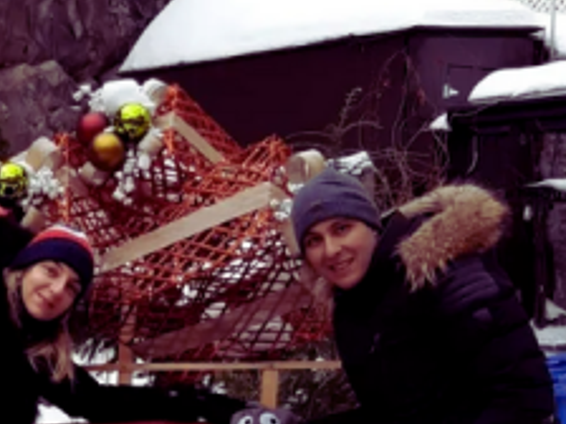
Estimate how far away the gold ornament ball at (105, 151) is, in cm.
375.6
